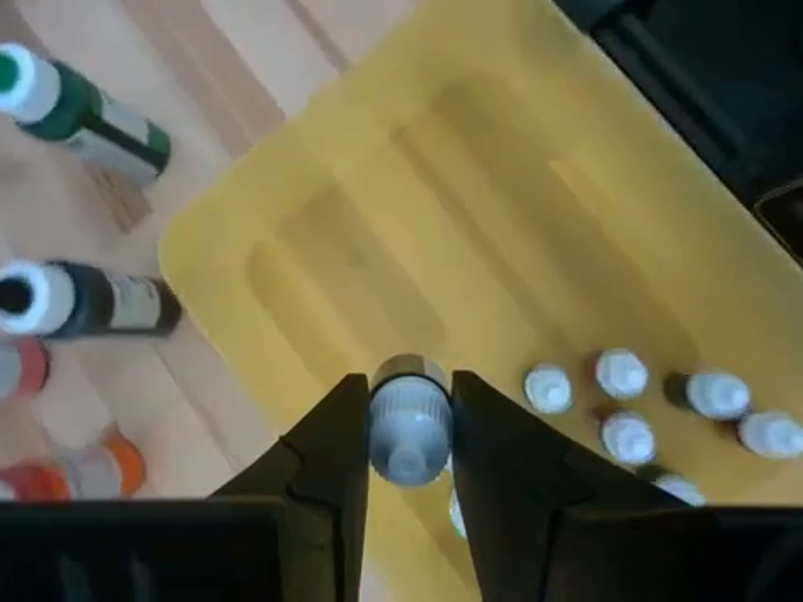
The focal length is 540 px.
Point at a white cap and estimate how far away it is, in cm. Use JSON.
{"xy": [619, 367], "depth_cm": 21.4}
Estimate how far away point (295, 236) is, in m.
0.28
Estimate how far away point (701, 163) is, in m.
0.25
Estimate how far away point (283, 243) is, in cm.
28.5
